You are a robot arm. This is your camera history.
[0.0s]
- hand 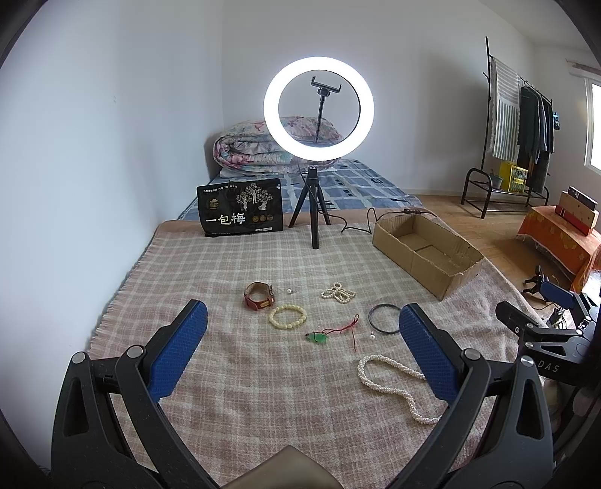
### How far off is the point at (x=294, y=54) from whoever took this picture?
131.3 centimeters

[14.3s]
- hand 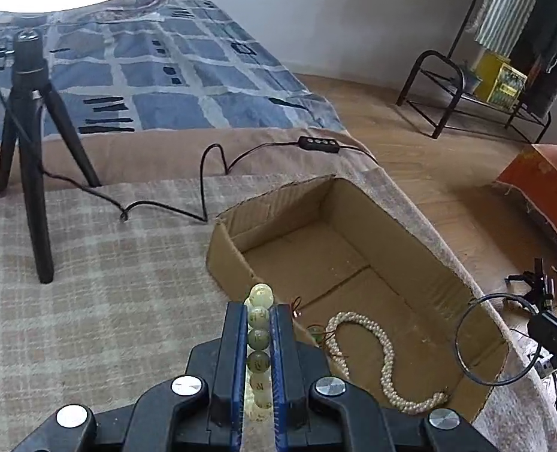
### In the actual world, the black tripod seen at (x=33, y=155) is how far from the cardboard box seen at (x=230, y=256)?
17.6 centimeters

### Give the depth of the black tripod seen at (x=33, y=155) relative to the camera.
23.4 centimeters

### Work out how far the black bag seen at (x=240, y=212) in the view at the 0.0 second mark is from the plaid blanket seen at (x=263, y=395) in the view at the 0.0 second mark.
47.2 centimeters

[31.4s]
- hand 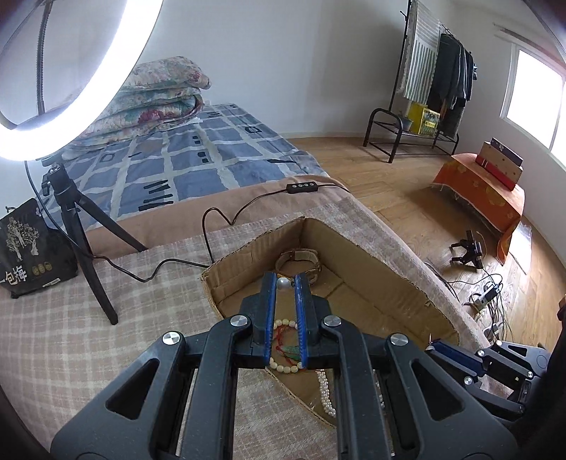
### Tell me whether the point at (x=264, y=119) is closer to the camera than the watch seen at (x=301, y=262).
no

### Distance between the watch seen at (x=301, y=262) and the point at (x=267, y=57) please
141.1 centimeters

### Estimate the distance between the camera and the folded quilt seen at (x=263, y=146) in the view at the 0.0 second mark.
120.3 centimeters

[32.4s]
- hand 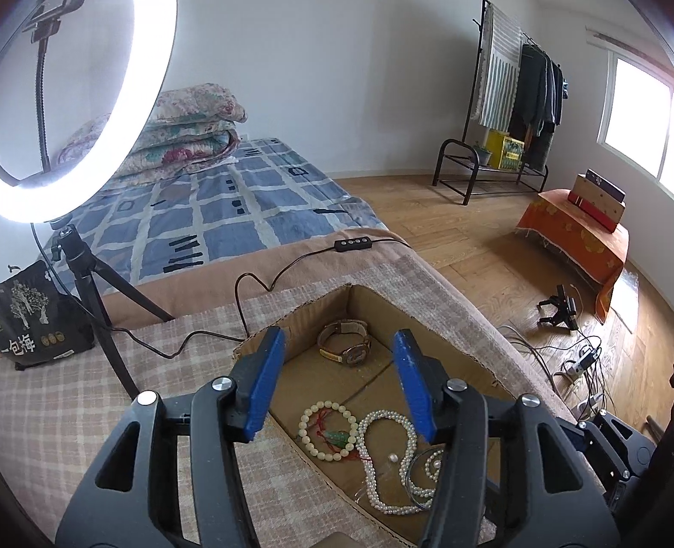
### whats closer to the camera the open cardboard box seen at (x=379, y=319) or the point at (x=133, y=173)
the open cardboard box seen at (x=379, y=319)

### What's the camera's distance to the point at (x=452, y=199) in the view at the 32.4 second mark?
158.4 centimeters

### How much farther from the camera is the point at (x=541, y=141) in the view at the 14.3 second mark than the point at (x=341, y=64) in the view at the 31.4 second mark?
107.1 centimeters

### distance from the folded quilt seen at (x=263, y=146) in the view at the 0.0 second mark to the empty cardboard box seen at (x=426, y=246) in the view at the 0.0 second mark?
99.4 centimeters

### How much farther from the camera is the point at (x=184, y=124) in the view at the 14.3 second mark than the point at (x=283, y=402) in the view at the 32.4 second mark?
28.0 centimeters

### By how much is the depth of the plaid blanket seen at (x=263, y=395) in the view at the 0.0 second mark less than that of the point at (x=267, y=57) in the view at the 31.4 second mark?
86.8 centimeters

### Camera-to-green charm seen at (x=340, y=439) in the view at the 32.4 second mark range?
21.2 centimeters

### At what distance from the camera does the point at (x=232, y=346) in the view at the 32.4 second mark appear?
29.2 centimeters

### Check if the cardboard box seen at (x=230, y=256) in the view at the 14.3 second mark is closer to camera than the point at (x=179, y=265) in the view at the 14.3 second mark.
yes

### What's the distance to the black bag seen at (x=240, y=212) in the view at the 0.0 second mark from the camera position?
61.8 centimeters

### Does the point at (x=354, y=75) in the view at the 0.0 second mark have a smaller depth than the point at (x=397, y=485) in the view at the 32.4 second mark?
no

